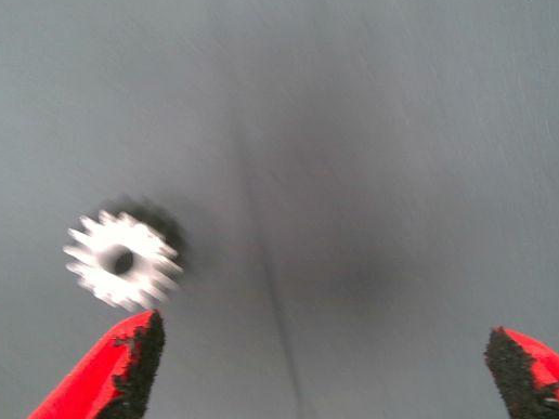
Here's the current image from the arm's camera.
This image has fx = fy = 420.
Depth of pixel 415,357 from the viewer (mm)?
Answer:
210 mm
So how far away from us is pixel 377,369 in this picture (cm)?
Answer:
21.2 cm
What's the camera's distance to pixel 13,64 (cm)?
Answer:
16.9 cm
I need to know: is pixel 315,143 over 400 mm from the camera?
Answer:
no
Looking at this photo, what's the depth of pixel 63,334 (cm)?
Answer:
20.3 cm
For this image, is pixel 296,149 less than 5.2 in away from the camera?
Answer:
no
